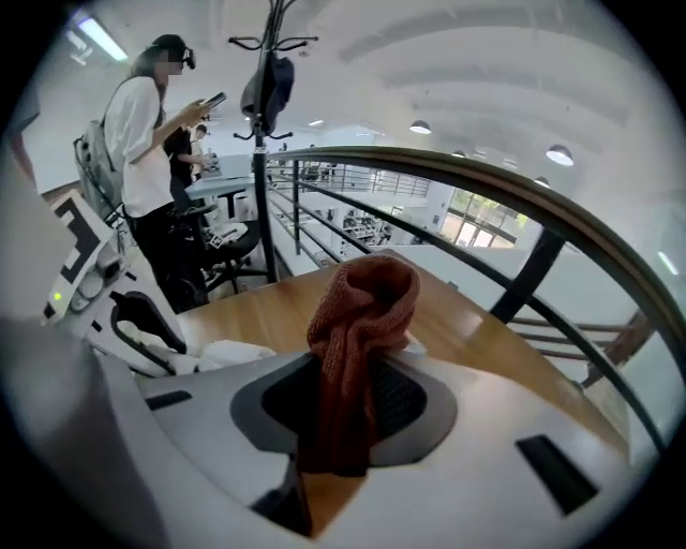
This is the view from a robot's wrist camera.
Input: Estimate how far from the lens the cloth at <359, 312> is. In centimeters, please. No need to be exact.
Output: Approximately 10 cm.
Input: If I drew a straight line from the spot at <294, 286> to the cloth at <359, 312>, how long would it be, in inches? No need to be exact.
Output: The distance is about 9 in.
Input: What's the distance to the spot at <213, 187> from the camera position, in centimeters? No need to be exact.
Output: Its depth is about 110 cm.
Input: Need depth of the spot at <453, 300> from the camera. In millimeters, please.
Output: I'd estimate 312 mm.
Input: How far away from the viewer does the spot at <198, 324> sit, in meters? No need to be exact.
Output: The spot at <198, 324> sits about 0.20 m away.
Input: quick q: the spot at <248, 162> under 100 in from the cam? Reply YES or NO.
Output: YES
